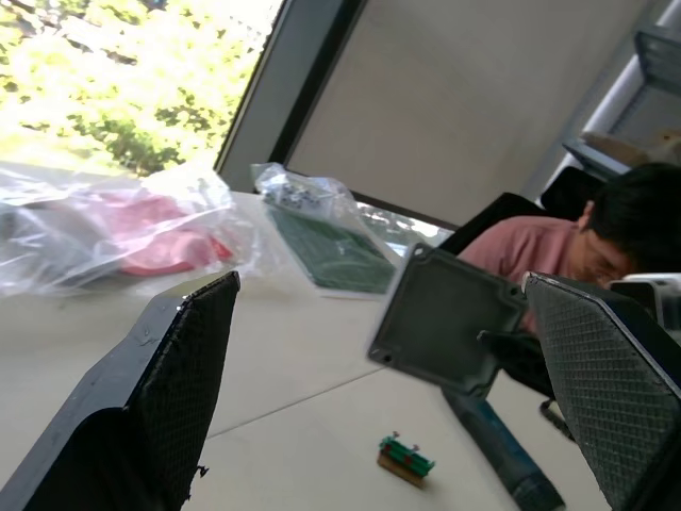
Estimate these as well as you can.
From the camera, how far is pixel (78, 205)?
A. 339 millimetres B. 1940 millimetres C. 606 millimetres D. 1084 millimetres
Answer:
A. 339 millimetres
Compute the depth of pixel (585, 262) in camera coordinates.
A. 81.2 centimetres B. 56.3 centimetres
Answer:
A. 81.2 centimetres
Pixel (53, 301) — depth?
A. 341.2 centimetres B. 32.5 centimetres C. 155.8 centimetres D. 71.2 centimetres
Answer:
B. 32.5 centimetres
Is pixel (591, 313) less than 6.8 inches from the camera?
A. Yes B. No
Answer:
A. Yes
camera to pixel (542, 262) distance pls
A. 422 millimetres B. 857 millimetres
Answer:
B. 857 millimetres
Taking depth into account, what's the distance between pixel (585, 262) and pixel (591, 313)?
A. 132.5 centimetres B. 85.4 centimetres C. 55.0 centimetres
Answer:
B. 85.4 centimetres
